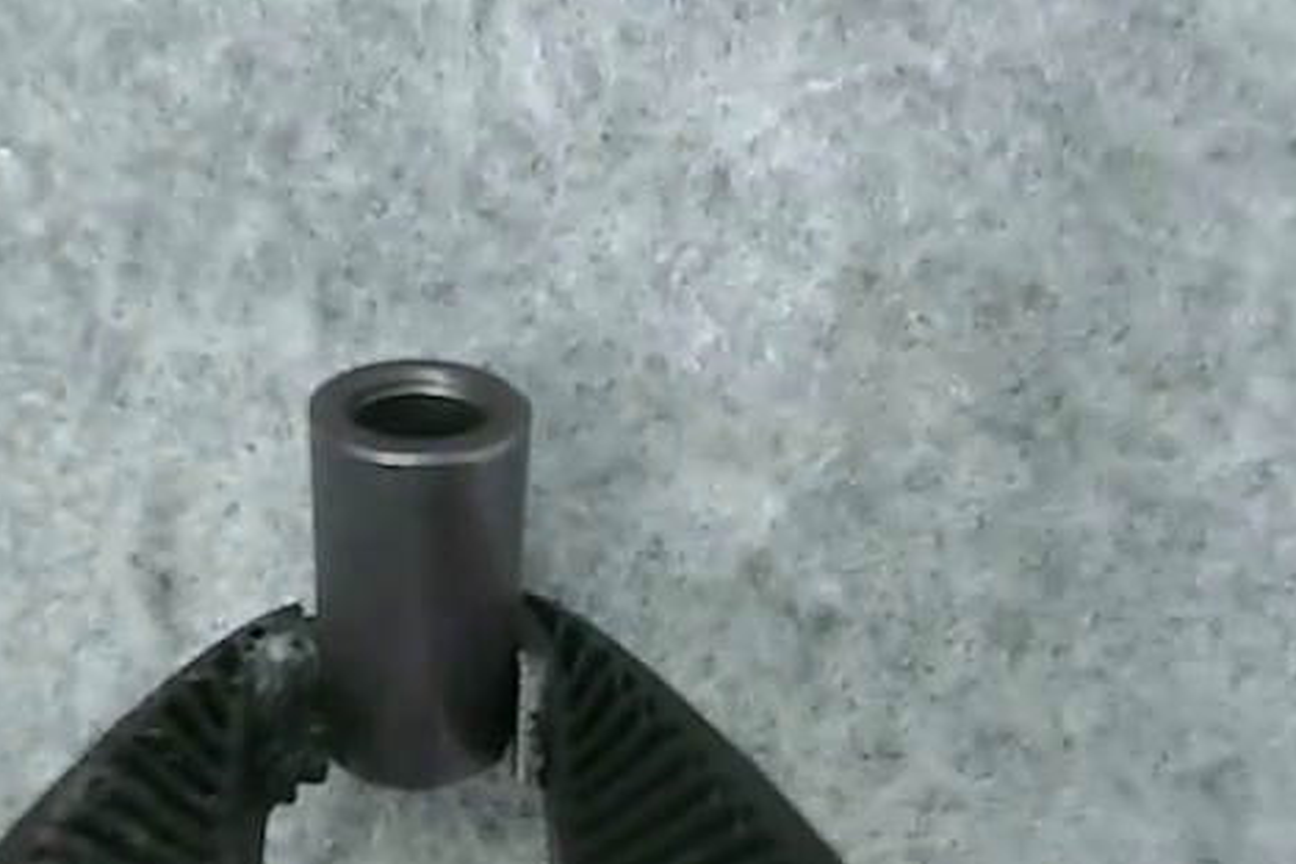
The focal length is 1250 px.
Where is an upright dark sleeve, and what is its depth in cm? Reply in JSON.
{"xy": [419, 552], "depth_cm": 10.8}
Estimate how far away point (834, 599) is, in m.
0.144
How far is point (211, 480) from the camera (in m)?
0.129
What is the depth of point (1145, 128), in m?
0.146
